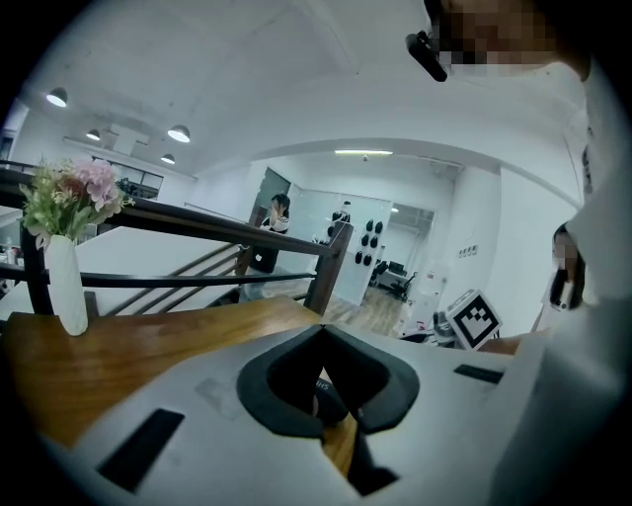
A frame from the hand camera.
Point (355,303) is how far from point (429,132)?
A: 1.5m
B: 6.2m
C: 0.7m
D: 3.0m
D
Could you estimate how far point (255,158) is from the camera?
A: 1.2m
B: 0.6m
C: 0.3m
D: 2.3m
D
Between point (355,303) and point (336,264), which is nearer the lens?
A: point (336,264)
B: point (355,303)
A
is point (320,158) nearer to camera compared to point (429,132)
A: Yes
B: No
B
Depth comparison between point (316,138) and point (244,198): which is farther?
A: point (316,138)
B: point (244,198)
B
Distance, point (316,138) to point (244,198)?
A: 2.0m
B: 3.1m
A
